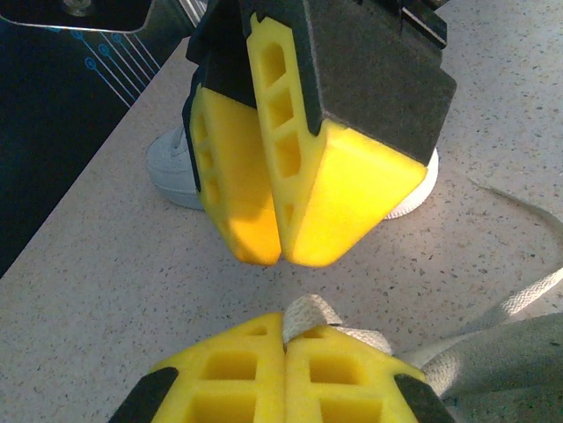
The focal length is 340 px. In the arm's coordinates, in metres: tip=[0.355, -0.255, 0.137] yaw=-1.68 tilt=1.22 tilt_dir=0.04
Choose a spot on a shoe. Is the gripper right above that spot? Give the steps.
Shoe: at (169, 163)
Where the gripper would land: (380, 420)
Error right in the image ≈ -0.141 m
Error up in the image ≈ 0.200 m
Image right, in the arm's axes = (cos(yaw), sin(yaw)) = (cos(-1.68), sin(-1.68)) = (-0.109, -0.994)
Image up, in the arm's axes = (-sin(yaw), cos(yaw)) = (0.994, -0.109)
Move = error right * image right + error up * image up = -0.141 * (-0.109, -0.994) + 0.200 * (0.994, -0.109) = (0.214, 0.118) m
Target = tip + move = (0.355, -0.255) + (0.214, 0.118) = (0.569, -0.137) m
Distance to move = sqrt(0.214^2 + 0.118^2) = 0.244 m
Lined up (within 0.02 m)? 0.244 >= 0.02, so no
